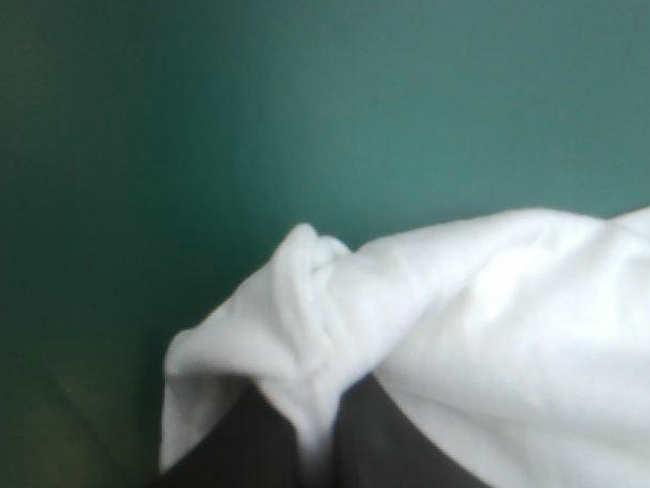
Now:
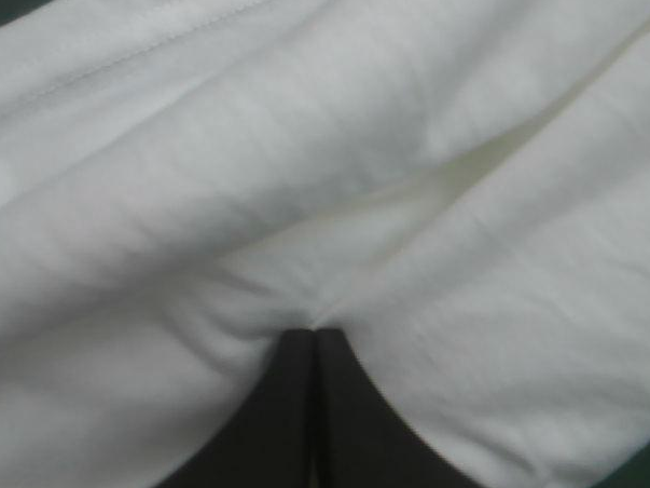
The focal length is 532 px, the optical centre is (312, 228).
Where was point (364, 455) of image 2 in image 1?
on the gripper
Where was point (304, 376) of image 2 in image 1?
on the gripper
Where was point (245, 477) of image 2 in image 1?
on the gripper
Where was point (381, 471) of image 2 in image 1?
on the gripper
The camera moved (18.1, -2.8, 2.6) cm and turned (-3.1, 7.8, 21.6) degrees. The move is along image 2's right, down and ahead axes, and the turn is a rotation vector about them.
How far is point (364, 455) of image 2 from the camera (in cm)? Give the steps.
In image 1: it moves with the camera, so can't triangulate
Depth by eye ≈ 7.1 cm
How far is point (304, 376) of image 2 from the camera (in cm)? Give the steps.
In image 1: it moves with the camera, so can't triangulate
Depth by eye ≈ 9.4 cm
